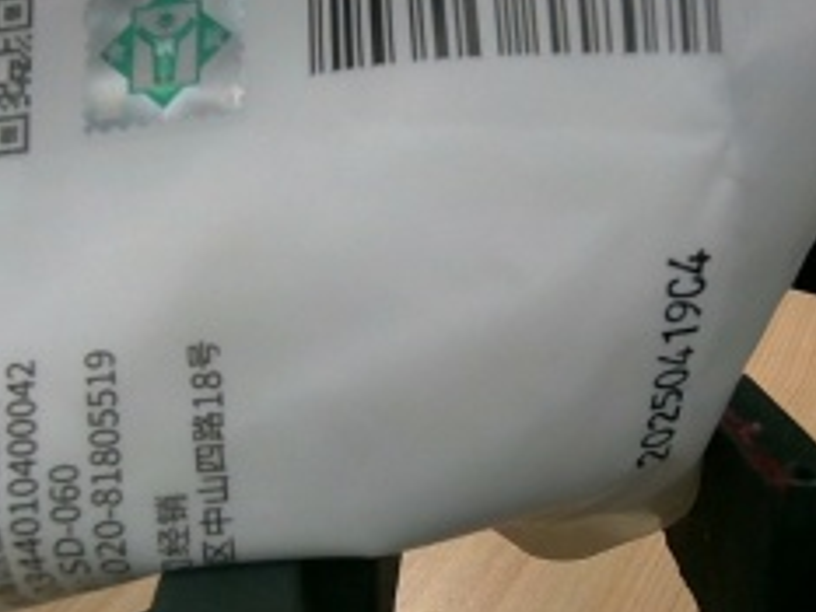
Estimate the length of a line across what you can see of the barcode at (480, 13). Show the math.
Real size: about 3.1 cm
Edge pixels: (309, 13), (719, 13)
Apparent size = 719 - 309 = 410 px
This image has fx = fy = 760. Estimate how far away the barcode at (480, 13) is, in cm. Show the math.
Distance from the camera = focal length * real size / apparent size = 760 * 3.1 / 410 = 5.7 cm
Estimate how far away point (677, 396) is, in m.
0.07
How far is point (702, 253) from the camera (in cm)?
6.0
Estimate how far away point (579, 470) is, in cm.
6.6
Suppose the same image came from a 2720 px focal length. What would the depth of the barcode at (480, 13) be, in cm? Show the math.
Distance from the camera = focal length * real size / apparent size = 2720 * 3.1 / 410 = 20.6 cm
